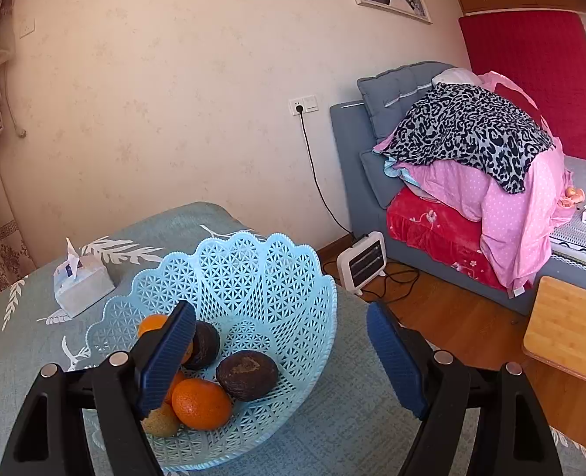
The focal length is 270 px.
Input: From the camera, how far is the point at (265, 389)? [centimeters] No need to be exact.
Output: 15 cm or so.
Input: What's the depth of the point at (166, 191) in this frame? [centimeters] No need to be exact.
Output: The depth is 109 cm.
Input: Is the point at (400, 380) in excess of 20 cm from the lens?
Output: No
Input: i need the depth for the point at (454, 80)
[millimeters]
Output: It's roughly 1372 mm from the lens.
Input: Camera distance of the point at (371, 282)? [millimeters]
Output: 1374 mm or so.
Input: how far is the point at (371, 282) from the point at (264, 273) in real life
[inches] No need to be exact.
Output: That's roughly 49 in.
